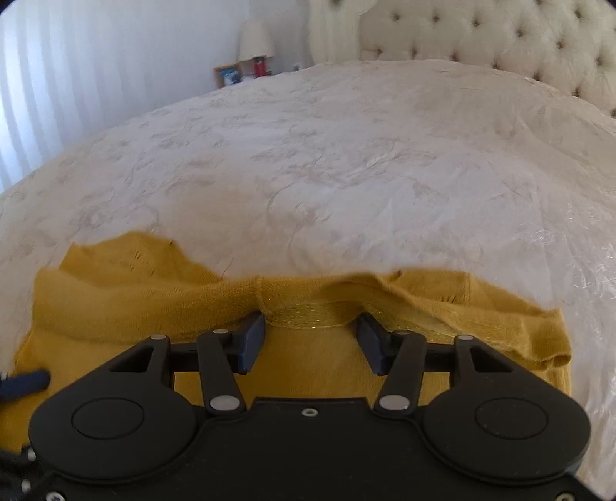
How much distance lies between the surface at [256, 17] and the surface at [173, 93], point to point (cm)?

~65.0 cm

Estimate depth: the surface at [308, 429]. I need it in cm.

Roughly 5.0 cm.

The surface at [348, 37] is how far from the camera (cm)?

Looks like 94.1 cm.

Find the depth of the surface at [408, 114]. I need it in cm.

Around 49.6 cm.

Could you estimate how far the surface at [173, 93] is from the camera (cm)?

Roughly 116.0 cm from the viewpoint.

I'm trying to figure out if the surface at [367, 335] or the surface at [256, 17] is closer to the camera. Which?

That's the surface at [367, 335].

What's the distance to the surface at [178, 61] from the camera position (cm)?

The camera is 108.6 cm from the surface at [178, 61].

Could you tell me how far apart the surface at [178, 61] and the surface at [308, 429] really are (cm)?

They're about 158.6 cm apart.

